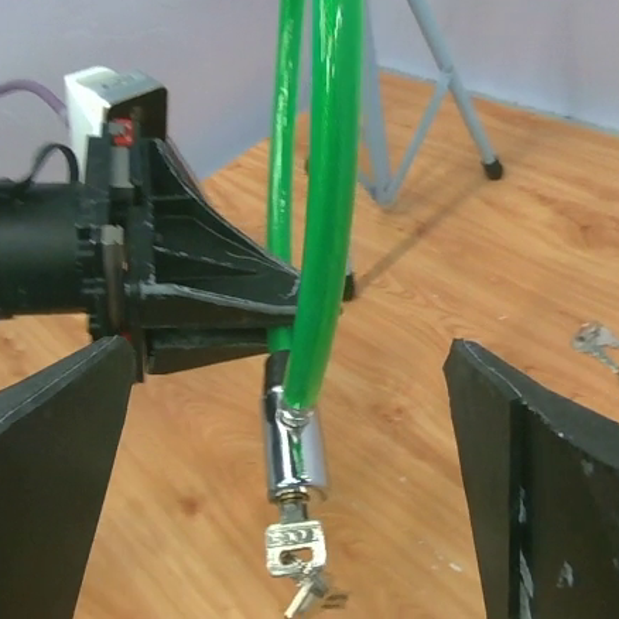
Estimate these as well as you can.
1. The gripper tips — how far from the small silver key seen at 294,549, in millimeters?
76
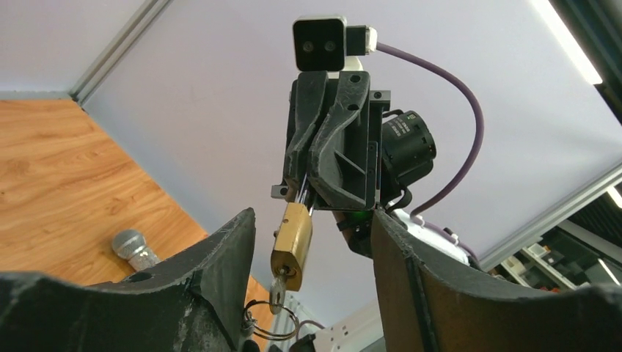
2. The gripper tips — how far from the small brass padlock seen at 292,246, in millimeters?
29
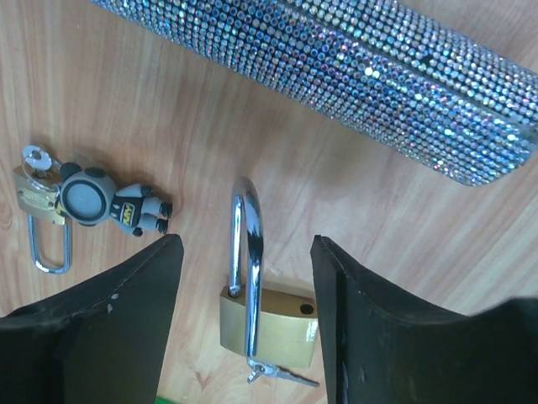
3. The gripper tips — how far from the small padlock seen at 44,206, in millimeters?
118
